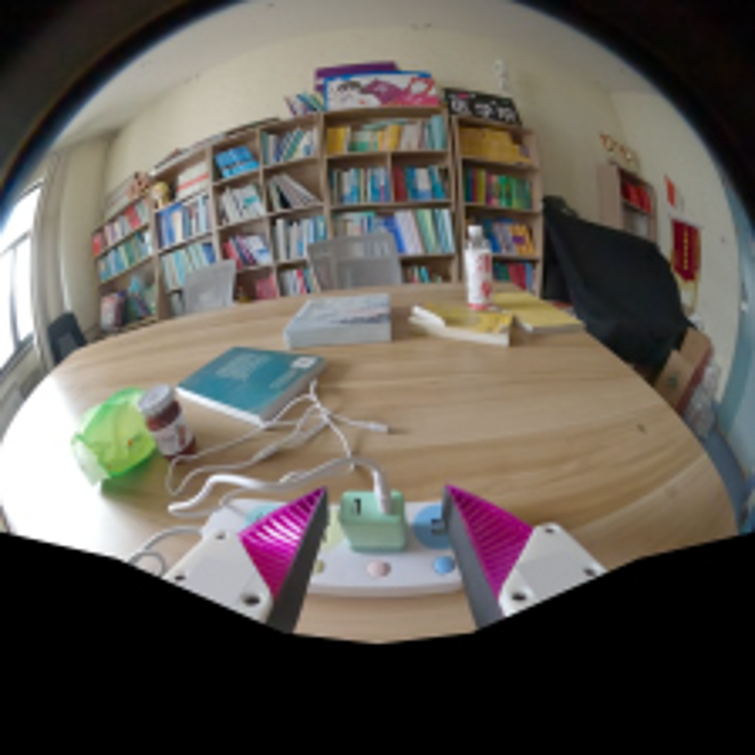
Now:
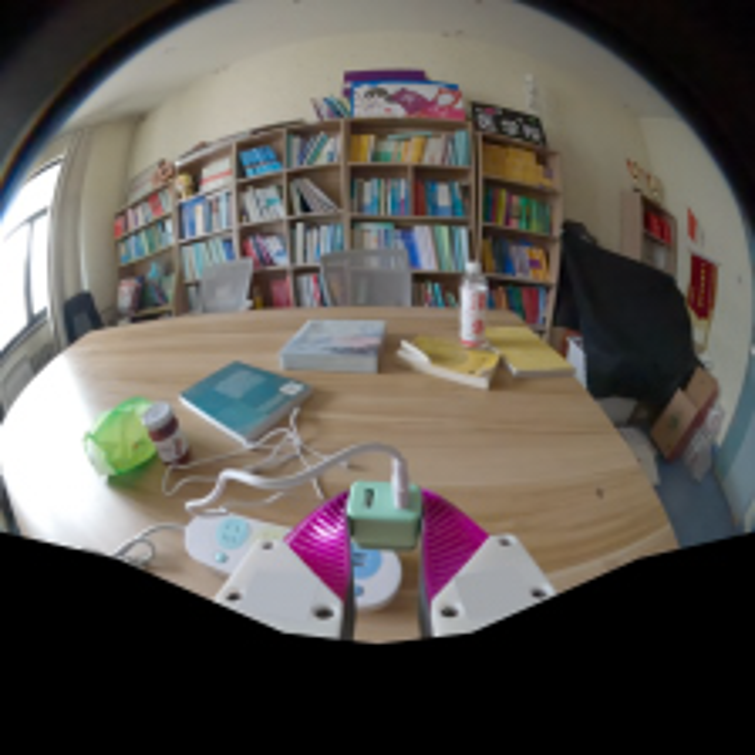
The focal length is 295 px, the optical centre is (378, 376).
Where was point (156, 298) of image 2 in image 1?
[139, 311]
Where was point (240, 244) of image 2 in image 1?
[221, 246]
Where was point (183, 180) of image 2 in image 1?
[159, 189]
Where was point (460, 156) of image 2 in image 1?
[436, 141]
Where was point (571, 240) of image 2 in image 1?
[552, 215]
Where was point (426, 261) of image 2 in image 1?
[410, 245]
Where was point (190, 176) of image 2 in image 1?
[166, 184]
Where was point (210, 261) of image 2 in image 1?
[191, 266]
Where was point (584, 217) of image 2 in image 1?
[563, 191]
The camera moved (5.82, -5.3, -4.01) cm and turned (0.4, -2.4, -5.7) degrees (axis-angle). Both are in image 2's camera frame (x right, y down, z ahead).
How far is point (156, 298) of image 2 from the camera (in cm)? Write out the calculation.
Same point in image 1: (139, 311)
Lens distortion: too large to triangulate
Depth by eye ≈ 197.7 cm
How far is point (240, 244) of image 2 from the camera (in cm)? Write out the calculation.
Same point in image 1: (221, 246)
Lens distortion: too large to triangulate
Depth by eye ≈ 178.9 cm
